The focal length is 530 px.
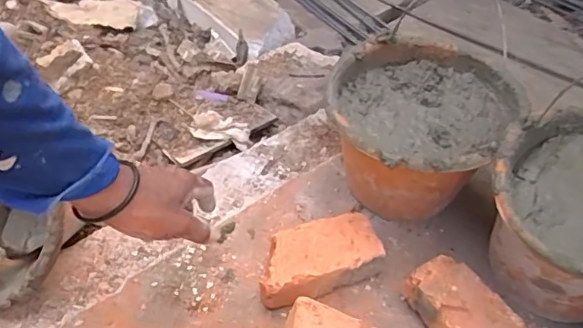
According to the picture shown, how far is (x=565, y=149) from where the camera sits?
66.3 centimetres

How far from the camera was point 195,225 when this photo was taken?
50.4cm

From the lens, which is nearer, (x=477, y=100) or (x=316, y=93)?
(x=477, y=100)

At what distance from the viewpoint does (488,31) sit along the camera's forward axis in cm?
139.5

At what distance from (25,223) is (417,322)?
53.5cm

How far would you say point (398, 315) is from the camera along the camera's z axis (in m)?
0.656

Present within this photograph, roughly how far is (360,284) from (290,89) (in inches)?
17.13

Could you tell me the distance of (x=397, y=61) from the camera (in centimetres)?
76.3

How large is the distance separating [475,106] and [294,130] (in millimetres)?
302

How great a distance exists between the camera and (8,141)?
0.354m

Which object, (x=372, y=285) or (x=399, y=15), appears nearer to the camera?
(x=372, y=285)

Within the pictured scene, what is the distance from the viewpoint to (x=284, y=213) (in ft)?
2.470

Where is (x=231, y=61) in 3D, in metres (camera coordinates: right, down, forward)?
(-0.122, -0.209, 1.083)

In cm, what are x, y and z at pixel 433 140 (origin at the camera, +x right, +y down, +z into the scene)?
(17.5, -2.9, 65.6)

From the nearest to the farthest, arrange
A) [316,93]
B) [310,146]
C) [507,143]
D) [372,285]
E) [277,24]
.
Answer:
[507,143] → [372,285] → [310,146] → [316,93] → [277,24]

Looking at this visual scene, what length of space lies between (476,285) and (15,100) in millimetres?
525

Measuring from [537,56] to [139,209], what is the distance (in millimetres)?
1217

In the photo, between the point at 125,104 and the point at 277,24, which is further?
the point at 277,24

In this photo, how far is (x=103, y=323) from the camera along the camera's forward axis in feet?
2.047

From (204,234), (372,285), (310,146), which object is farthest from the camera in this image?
(310,146)

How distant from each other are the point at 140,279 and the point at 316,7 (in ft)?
3.261

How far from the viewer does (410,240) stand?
0.735 meters

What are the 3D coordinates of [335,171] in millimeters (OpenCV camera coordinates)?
(68, 11, 813)
